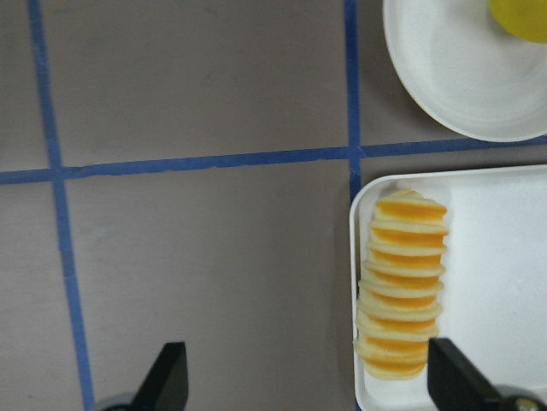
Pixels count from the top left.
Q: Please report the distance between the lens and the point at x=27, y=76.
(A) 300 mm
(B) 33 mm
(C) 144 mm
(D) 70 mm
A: (A) 300 mm
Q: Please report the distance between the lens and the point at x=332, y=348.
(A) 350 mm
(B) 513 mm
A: (A) 350 mm
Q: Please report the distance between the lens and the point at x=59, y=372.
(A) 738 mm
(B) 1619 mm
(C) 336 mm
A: (C) 336 mm
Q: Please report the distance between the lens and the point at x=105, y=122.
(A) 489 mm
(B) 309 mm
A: (B) 309 mm
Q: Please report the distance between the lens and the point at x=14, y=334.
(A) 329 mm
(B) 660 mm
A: (A) 329 mm
